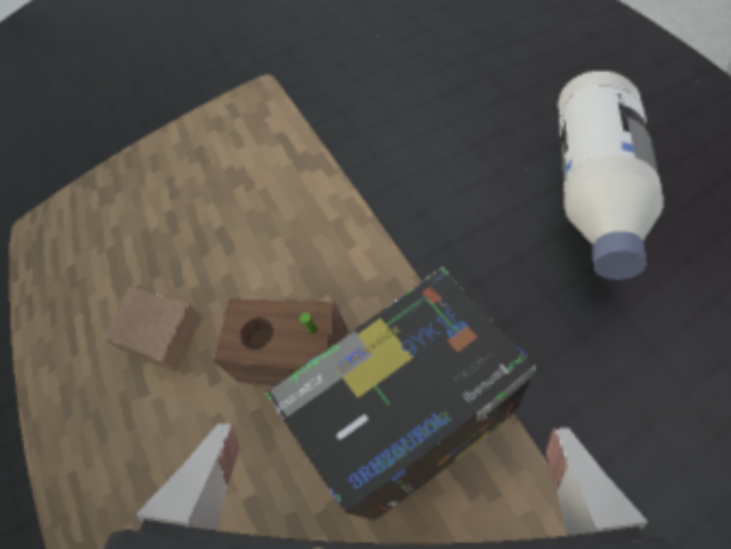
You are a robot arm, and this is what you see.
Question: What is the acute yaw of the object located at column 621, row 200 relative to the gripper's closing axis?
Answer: 81 degrees

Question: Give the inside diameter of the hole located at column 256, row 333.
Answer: 1.9 cm

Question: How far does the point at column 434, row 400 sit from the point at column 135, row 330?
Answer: 20.3 cm

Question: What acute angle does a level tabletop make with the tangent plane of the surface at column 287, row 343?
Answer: 0 degrees

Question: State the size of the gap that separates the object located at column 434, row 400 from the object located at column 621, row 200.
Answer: 8.2 cm

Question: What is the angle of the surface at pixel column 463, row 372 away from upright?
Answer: 90 degrees

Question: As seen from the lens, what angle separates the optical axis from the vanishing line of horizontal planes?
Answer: 58 degrees

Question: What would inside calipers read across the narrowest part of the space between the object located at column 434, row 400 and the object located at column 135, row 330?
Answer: 9.8 cm

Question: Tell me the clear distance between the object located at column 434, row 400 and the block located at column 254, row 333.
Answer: 0.9 cm

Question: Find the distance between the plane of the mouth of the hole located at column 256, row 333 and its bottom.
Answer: 1.4 cm

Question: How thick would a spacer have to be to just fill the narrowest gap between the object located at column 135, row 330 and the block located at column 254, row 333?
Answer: 3.6 cm

